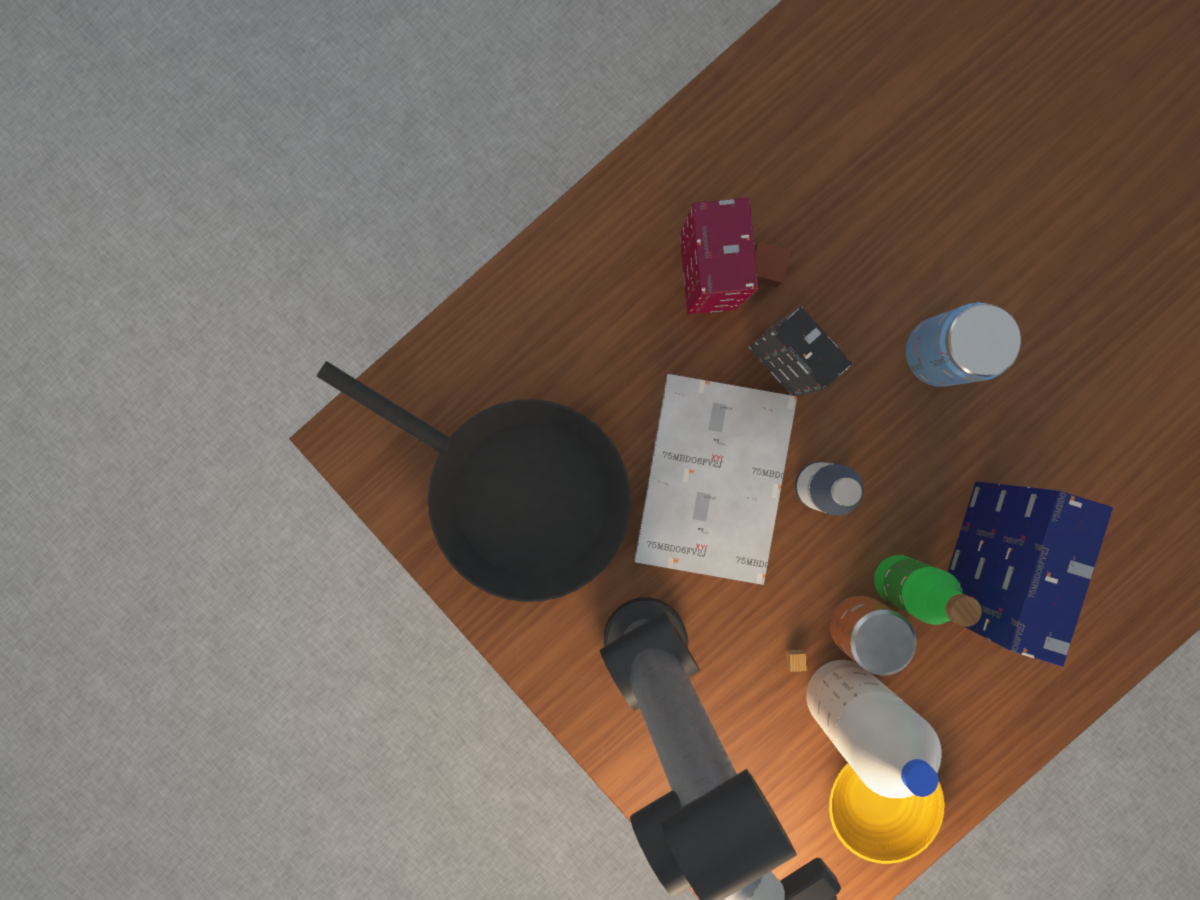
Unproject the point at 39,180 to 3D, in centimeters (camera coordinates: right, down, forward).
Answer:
(-104.7, -50.3, 190.2)

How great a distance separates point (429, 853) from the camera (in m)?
1.915

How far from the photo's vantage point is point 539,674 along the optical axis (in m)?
1.249

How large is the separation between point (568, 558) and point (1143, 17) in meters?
0.962

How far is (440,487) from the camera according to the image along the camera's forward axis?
1.216m

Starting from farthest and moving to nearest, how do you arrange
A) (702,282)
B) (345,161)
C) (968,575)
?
(345,161) > (968,575) > (702,282)

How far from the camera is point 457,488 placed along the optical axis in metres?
1.243

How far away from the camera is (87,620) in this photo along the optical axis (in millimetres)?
1910

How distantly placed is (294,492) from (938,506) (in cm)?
118.8

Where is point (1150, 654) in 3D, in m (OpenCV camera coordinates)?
(0.675, 0.251, 1.249)

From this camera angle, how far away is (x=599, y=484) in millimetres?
1243

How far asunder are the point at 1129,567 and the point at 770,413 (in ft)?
1.583

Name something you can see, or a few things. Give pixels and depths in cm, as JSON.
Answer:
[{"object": "book", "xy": [715, 479], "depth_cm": 122.5}]

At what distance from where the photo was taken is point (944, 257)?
124.3 cm

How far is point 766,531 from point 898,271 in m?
0.357

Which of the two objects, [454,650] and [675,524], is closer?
[675,524]

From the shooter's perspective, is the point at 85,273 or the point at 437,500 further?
the point at 85,273

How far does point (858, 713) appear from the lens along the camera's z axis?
1051mm
